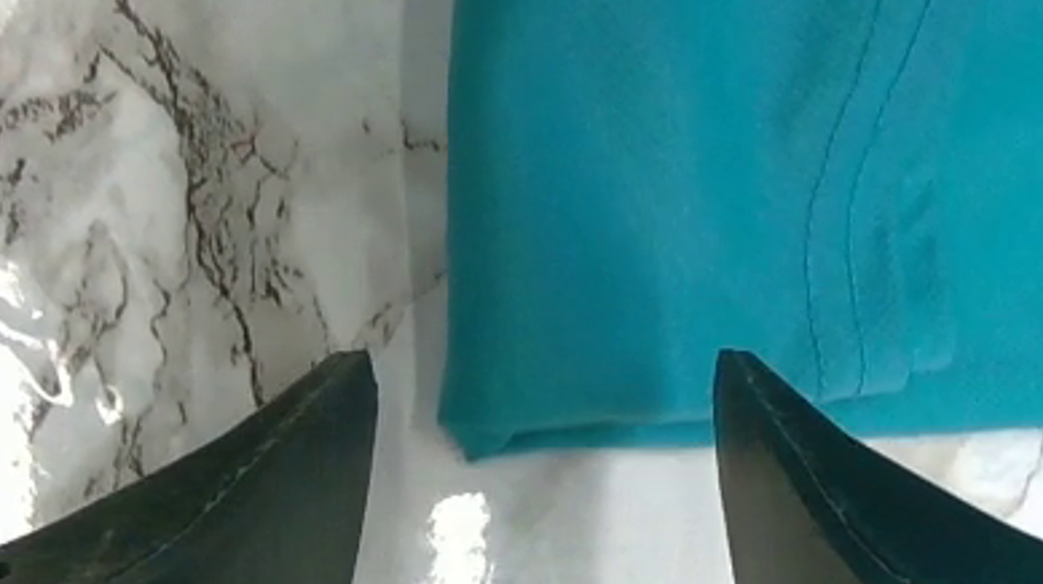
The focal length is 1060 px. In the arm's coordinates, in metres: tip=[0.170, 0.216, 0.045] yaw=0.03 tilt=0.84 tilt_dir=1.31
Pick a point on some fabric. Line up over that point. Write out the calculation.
Fabric: pixel (942, 44)
Going straight down, the gripper lands at: (513, 358)
Error right in the image ~ 0.075 m
Error up in the image ~ 0.050 m
Image right, in the arm's axes = (cos(yaw), sin(yaw)) = (cos(0.03), sin(0.03)) = (1.000, 0.030)
Image up, in the arm's axes = (-sin(yaw), cos(yaw)) = (-0.030, 1.000)
Move = error right * image right + error up * image up = 0.075 * (1.000, 0.030) + 0.050 * (-0.030, 1.000) = (0.073, 0.052) m
New position = tip + move = (0.170, 0.216) + (0.073, 0.052) = (0.243, 0.268) m
Length of the move = sqrt(0.073**2 + 0.052**2) = 0.090 m
Lined up to begin with (within 0.02 m)? 0.090 >= 0.02, so no
